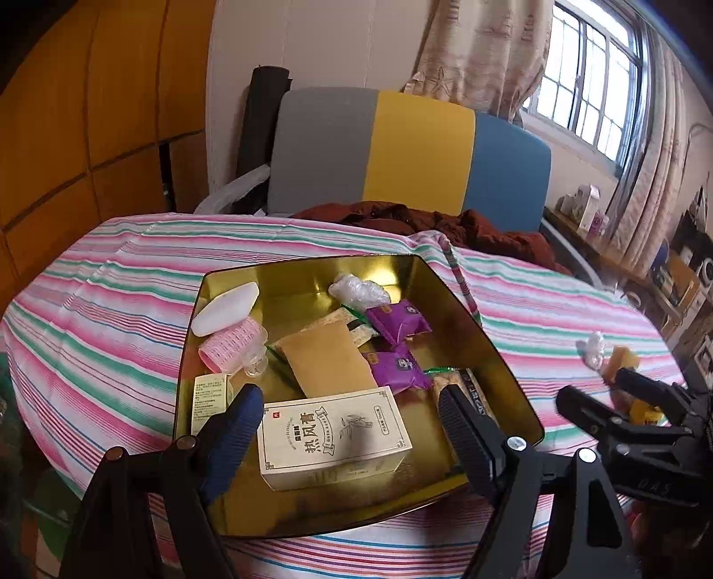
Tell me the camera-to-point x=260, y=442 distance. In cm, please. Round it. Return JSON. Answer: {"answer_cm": 15}
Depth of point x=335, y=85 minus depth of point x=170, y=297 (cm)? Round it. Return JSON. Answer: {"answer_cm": 58}
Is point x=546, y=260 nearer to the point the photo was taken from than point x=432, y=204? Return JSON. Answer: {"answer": true}
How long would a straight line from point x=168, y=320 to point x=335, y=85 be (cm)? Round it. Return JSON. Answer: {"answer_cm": 119}
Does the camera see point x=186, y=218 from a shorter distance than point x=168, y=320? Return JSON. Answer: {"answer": false}
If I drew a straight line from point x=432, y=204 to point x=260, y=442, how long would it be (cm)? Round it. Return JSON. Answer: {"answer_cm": 99}
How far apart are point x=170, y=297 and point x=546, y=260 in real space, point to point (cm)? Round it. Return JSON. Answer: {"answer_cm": 75}
